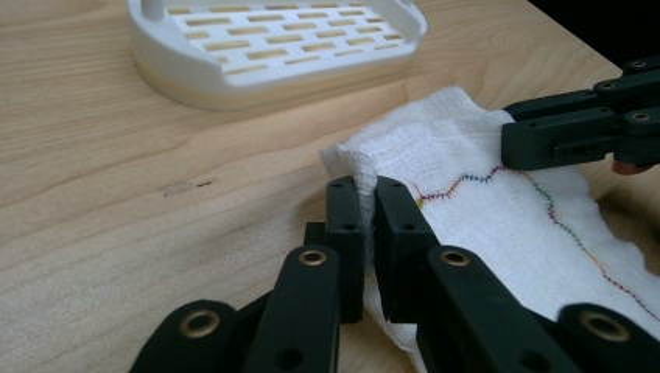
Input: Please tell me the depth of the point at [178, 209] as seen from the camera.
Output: 11.4 centimetres
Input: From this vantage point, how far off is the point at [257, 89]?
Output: 14.6 centimetres
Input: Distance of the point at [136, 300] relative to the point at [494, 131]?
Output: 15.6 centimetres
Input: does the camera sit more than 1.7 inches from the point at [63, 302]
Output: yes
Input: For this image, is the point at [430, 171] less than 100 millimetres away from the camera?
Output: no
